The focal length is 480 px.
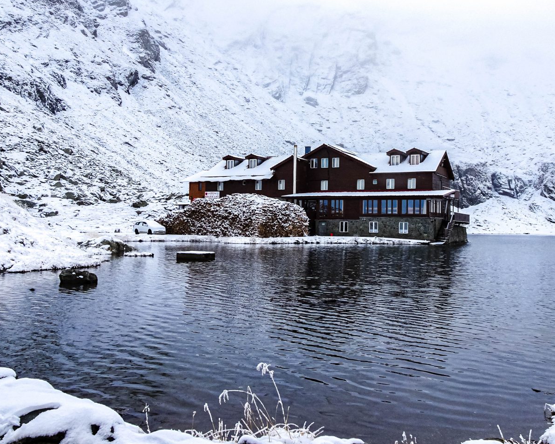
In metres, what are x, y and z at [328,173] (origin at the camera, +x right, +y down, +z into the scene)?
(7.21, -6.96, 68.04)

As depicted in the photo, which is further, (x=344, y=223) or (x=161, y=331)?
(x=344, y=223)

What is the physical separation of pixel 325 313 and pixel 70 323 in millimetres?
6942

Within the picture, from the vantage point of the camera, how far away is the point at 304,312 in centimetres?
1412

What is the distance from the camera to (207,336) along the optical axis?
37.3 feet

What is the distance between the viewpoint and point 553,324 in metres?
12.9

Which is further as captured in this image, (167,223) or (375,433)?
(167,223)

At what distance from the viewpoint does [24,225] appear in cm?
2707

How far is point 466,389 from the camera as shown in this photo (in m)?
7.95

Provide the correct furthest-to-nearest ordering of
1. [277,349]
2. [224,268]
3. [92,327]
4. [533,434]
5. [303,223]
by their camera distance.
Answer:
[303,223]
[224,268]
[92,327]
[277,349]
[533,434]

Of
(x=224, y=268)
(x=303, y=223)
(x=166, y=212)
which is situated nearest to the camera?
(x=224, y=268)

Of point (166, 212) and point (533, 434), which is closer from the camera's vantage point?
point (533, 434)

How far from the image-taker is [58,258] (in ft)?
81.1

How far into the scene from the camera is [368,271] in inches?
986

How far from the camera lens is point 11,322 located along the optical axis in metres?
12.5

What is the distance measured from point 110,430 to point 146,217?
2733 inches

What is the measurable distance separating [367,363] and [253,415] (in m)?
3.27

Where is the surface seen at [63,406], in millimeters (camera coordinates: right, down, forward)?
(-2191, 1890, 4929)

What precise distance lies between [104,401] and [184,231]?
52.8 meters

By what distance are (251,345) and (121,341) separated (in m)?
2.96

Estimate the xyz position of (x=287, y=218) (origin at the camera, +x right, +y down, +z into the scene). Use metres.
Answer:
(1.16, -0.41, 56.43)

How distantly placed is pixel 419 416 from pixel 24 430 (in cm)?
508

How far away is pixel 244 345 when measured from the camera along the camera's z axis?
10.6 metres
